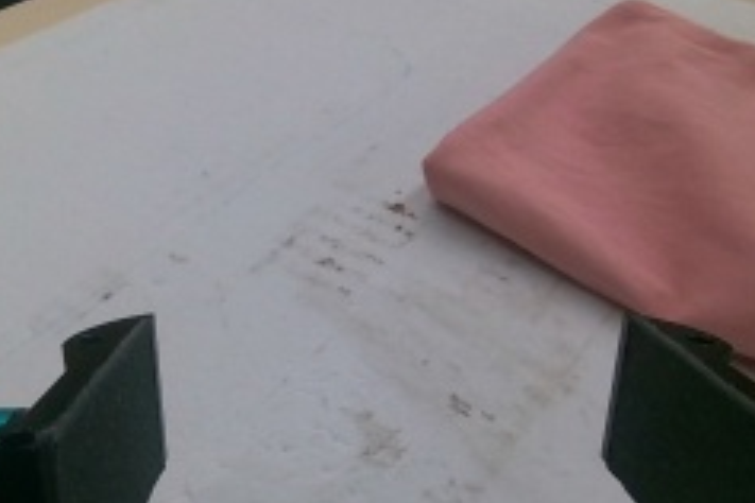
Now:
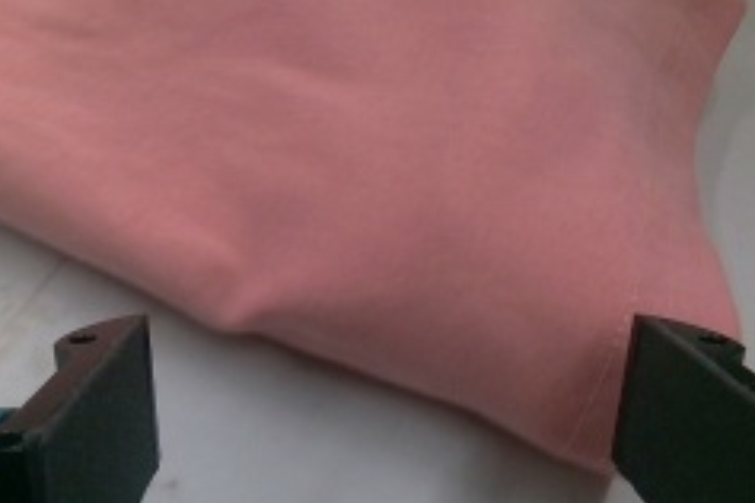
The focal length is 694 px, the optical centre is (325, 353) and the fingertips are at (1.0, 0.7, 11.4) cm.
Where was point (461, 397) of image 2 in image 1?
out of view
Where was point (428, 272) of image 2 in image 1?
out of view
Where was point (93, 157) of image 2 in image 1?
[595, 232]
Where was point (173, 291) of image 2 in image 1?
[638, 303]
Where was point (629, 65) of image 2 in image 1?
out of view
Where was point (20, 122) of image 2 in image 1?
[560, 206]
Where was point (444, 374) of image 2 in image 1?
out of view
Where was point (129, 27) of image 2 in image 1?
[606, 170]
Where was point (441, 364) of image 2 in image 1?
out of view
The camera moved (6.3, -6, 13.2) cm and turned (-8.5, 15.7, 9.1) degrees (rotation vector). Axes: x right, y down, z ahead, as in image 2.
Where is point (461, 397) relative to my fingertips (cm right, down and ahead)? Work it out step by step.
Same point in image 1: out of view, so can't triangulate
Estimated depth ≈ 12.7 cm
Right of the camera = (x − centre x) × depth / focal length = (461 − 325) × 12.7 / 694 = 2.5 cm
Down from the camera = (y − centre y) × depth / focal length = (397 − 353) × 12.7 / 694 = 0.8 cm
From the fingertips = (right, down, depth) − fingertips = (2.5, 0.8, 12.7) − (1.0, 0.7, 11.4) = (1.5, 0.1, 1.3) cm
If I closed now, would that point be between the fingertips? maybe
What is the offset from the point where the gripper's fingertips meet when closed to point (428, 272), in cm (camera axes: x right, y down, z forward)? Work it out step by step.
Same point in image 1: out of view, so can't triangulate
Estimated depth ≈ 12.0 cm
Right of the camera = (x − centre x) × depth / focal length = (428 − 325) × 12.0 / 694 = 1.8 cm
Down from the camera = (y − centre y) × depth / focal length = (272 − 353) × 12.0 / 694 = -1.4 cm
From the fingertips = (right, down, depth) − fingertips = (1.8, -1.4, 12.0) − (1.0, 0.7, 11.4) = (0.8, -2.1, 0.6) cm
If I closed now, would that point be between the fingertips? no
